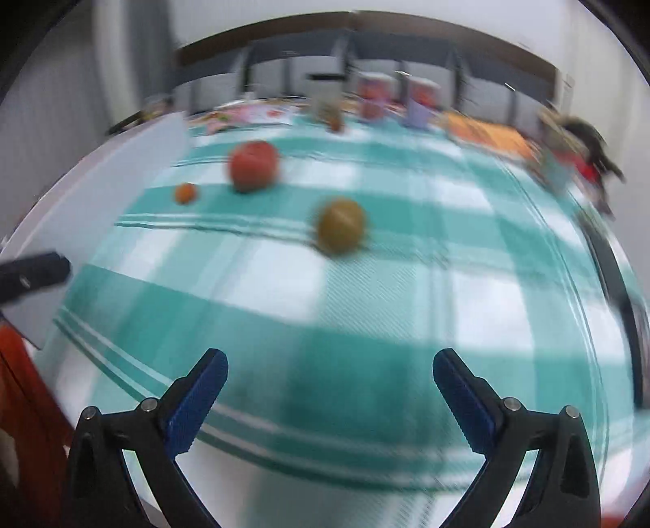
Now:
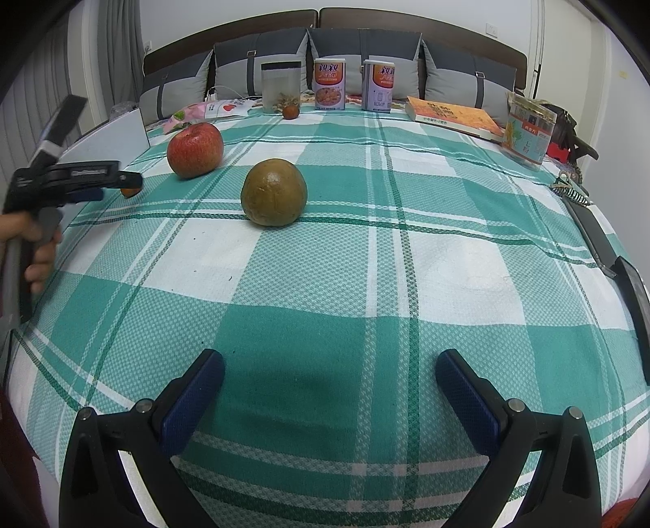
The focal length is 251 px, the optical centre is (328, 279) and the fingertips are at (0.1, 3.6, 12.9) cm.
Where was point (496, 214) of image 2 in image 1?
[521, 248]
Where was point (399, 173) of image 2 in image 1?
[443, 206]
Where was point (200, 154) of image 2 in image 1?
[261, 174]
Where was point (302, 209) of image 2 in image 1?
[359, 237]
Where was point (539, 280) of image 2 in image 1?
[547, 309]
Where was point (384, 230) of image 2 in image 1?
[429, 263]
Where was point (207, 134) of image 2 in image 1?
[266, 153]
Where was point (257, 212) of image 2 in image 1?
[324, 241]
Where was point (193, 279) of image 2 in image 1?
[271, 300]
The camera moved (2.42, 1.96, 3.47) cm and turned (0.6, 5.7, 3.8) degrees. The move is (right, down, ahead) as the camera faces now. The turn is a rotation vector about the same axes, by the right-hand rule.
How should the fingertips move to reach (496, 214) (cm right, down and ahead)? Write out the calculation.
In image 1: (521, 248)
Lens distortion: too large to triangulate
Depth ≈ 19.2 cm
Right of the camera ≈ 15.8 cm
Down from the camera ≈ -6.2 cm
From the fingertips = (right, down, depth) - fingertips = (15.8, -6.2, 19.2) - (0.1, 3.6, 12.9) = (15.7, -9.8, 6.3) cm
Between the fingers? no
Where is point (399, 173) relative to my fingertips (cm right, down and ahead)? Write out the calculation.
In image 1: (443, 206)
Lens distortion: significant, but it mostly cancels in the depth
Corrected for the turn = (443, 206) rotated by (-0.6, -5.7, -3.8) degrees = (409, 205)
Parallax in y = 205 - 173 = 32 px
Pixels from centre = 205 - 279 = -74 px
Depth = (focal length × move down - pixels from centre × move ahead) / parallax = (251 × 1.96 - (-74) × 3.47) / 32 = (491.96 - (-256.78)) / 32 = 748.74 / 32 = 23.4 cm
Right of the camera ≈ 7.3 cm
Down from the camera ≈ -10.9 cm
From the fingertips = (right, down, depth) - fingertips = (7.3, -10.9, 23.4) - (0.1, 3.6, 12.9) = (7.2, -14.5, 10.5) cm
Between the fingers? no
